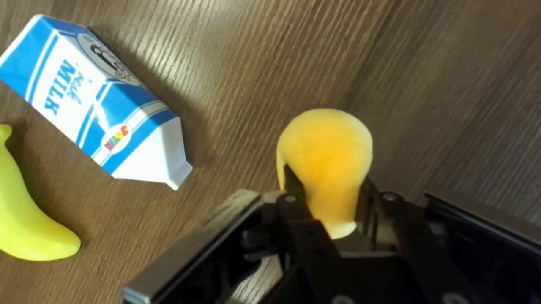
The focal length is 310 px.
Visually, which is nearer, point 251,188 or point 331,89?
point 331,89

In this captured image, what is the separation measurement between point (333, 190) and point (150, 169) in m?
0.094

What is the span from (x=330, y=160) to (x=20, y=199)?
19.5 cm

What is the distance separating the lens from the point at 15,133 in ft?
0.665

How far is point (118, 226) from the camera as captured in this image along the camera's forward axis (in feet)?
0.710

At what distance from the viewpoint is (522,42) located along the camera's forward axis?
0.171m

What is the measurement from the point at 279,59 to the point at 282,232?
0.355ft

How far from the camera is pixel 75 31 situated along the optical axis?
159 millimetres

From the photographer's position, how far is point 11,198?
0.193 metres

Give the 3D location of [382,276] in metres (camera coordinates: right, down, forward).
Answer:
(0.031, 0.035, 0.089)

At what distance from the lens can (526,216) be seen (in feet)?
0.646

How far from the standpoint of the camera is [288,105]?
0.189 m

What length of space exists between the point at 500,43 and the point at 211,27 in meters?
0.162

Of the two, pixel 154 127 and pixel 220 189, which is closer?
pixel 154 127

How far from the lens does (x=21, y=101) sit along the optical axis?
0.648 feet

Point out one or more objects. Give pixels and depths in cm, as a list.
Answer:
- plushy (325, 148): 15.2 cm

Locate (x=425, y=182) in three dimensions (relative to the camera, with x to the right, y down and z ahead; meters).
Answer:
(0.097, 0.018, 0.196)

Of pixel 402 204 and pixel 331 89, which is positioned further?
pixel 331 89
